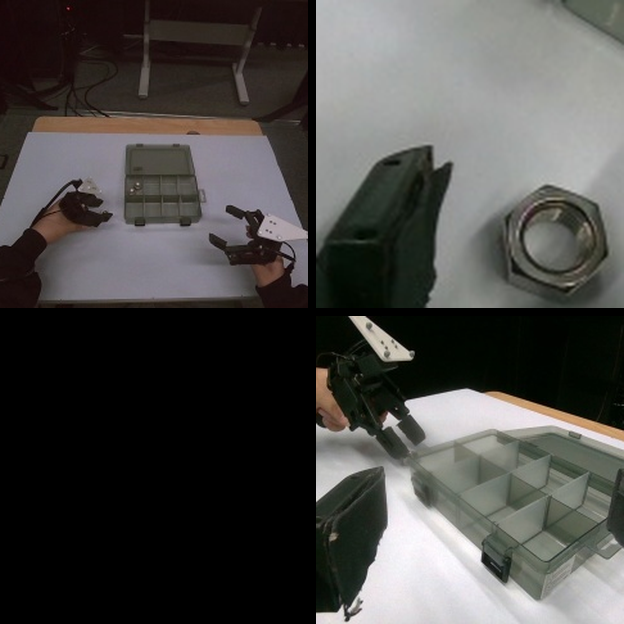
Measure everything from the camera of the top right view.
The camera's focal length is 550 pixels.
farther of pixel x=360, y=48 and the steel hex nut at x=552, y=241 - Pixel x=360, y=48.
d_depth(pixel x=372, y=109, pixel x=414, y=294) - 5.1 cm.
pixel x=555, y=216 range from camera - 11.8 cm.
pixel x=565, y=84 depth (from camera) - 13.6 cm.
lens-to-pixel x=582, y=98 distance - 13.5 cm.
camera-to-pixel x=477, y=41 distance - 14.1 cm.
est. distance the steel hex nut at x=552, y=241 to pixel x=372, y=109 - 5.4 cm.
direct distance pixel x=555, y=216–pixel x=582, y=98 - 3.4 cm.
